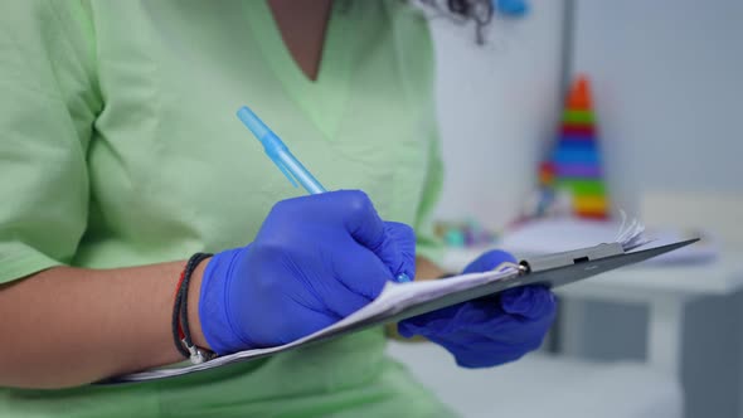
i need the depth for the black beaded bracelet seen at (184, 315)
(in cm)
Close to 57.4 centimeters.
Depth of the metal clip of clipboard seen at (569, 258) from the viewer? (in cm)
I'd estimate 57.4 centimeters.
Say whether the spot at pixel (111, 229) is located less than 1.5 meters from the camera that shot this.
yes
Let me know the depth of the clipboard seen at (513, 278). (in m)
0.542 meters or so.
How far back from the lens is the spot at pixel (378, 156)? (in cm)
The spot at pixel (378, 156) sits about 73.4 centimeters away.
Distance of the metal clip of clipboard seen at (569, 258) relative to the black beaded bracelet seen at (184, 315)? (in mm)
It comes to 206 millimeters.
